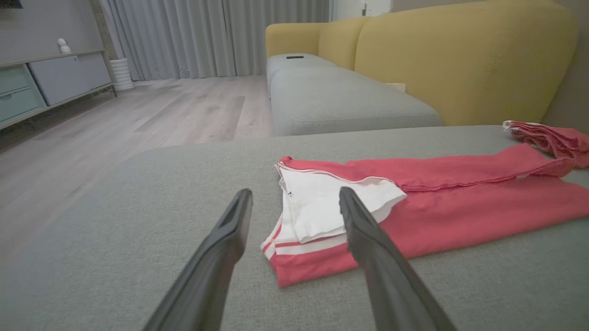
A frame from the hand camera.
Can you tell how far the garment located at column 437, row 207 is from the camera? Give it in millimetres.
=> That's 256 millimetres.
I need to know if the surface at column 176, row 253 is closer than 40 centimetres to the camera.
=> Yep
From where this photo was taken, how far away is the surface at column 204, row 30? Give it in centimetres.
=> 321.1 centimetres from the camera.
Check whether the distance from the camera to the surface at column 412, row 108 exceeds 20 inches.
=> Yep
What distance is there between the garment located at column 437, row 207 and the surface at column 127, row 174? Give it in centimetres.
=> They're about 48.2 centimetres apart.
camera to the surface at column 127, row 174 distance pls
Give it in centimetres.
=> About 39.1 centimetres.
